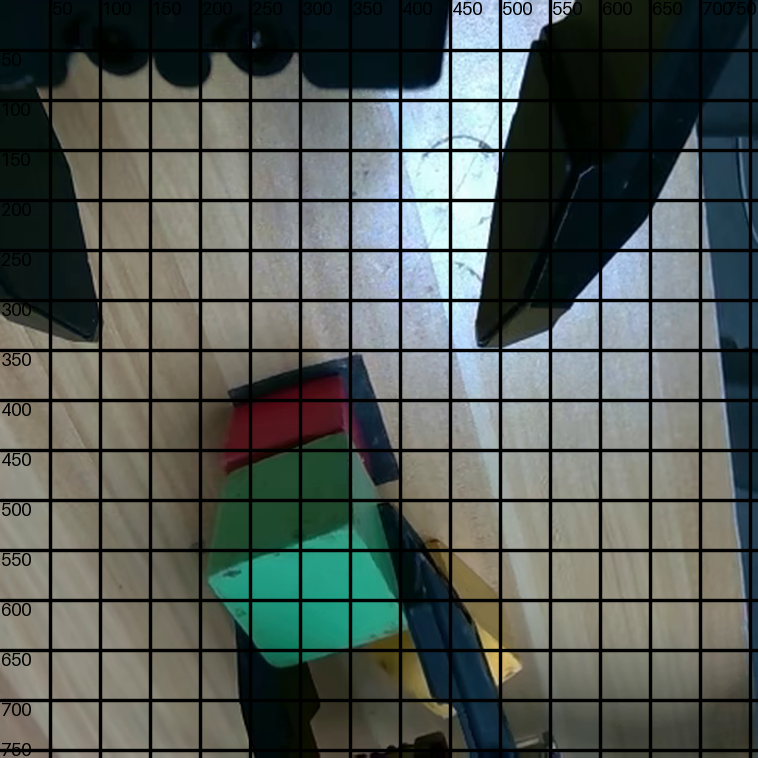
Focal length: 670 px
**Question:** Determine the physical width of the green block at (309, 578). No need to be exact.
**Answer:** 5 centimeters

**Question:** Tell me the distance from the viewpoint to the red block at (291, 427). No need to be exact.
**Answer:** 22 centimeters

